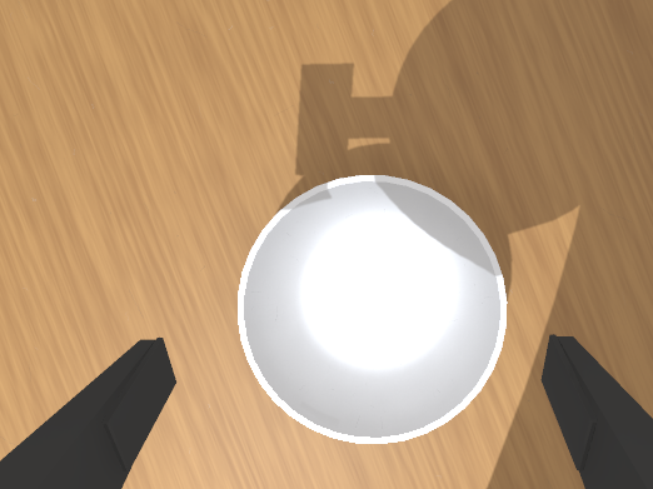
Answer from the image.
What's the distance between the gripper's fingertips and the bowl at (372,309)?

My estimate: 0.107m.

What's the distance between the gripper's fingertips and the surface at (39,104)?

My estimate: 0.232m.

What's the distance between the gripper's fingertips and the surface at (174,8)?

My estimate: 0.213m.

